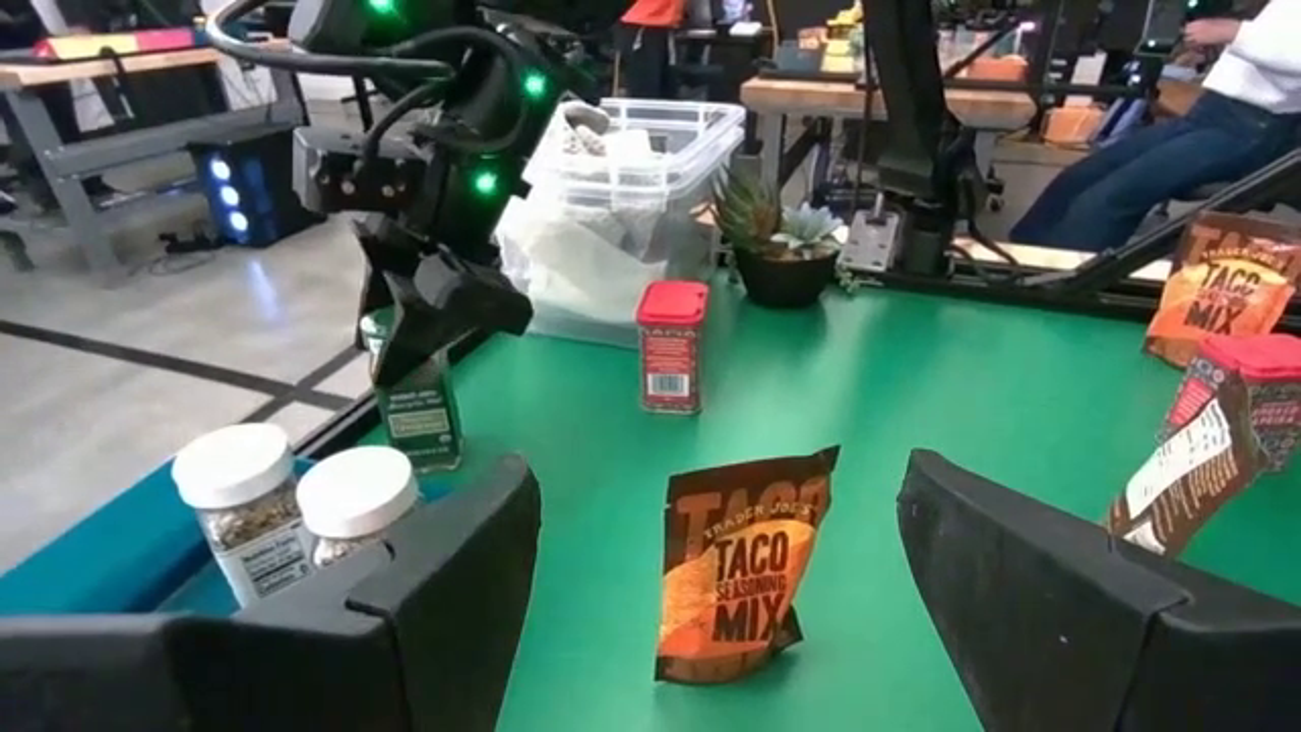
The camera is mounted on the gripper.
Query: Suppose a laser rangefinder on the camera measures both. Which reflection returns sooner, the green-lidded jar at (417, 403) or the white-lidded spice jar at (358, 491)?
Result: the white-lidded spice jar
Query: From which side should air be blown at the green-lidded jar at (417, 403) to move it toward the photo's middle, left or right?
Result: left
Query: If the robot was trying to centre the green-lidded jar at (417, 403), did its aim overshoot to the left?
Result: no
